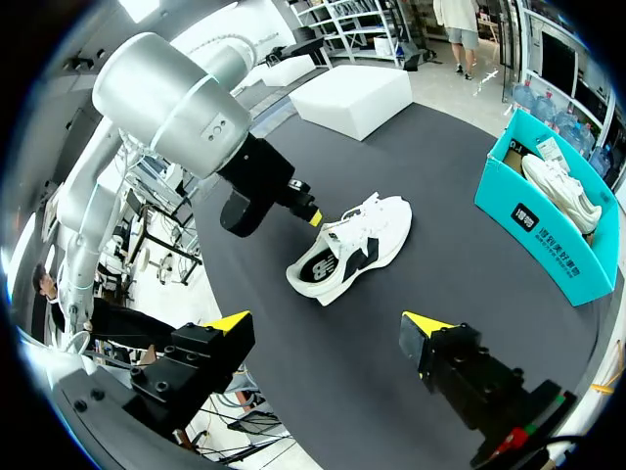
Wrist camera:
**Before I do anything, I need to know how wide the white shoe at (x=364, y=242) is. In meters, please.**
0.113

